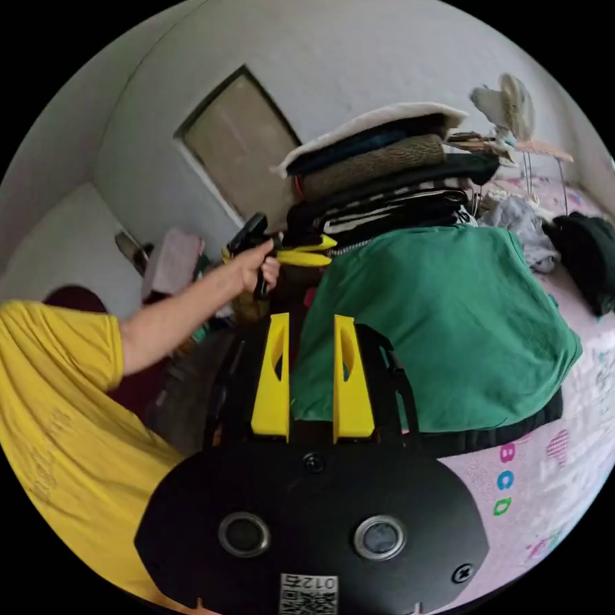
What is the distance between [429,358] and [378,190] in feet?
1.27

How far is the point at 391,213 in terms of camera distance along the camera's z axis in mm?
421

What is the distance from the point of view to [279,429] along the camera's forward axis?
0.189 feet

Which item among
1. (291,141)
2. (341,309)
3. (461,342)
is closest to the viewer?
(461,342)

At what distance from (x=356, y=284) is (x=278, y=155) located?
1485 mm

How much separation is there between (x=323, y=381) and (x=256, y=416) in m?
0.19

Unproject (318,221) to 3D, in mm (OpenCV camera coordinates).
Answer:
(31, -250, 527)

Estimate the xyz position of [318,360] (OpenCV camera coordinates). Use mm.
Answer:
(16, 74, 264)

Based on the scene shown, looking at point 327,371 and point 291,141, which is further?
point 291,141

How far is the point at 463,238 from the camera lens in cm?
25.0

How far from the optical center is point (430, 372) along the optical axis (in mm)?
179

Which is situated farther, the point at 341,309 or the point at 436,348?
the point at 341,309

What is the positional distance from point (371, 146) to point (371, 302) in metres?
0.38

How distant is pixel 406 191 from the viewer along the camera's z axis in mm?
360

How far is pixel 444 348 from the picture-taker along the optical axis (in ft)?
0.60

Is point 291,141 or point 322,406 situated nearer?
point 322,406

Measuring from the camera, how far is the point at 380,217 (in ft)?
1.45

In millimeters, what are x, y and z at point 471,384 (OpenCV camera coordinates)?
(174, 79, 149)

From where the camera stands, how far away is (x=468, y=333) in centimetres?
17.7

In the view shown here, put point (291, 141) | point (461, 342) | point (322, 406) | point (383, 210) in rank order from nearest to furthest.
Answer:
1. point (461, 342)
2. point (322, 406)
3. point (383, 210)
4. point (291, 141)

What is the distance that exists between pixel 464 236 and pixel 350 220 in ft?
0.98

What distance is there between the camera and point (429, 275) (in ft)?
0.79

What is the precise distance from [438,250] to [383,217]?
0.22m
